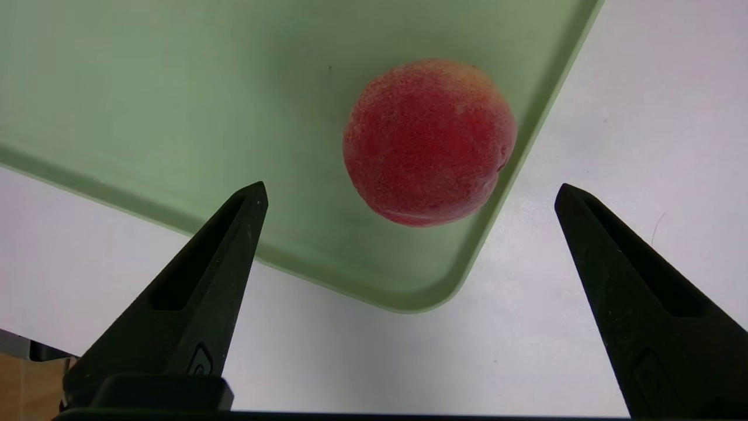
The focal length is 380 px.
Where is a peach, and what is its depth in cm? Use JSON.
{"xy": [428, 140], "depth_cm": 13.2}
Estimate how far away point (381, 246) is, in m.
0.223
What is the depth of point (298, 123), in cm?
20.5
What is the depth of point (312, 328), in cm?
24.9
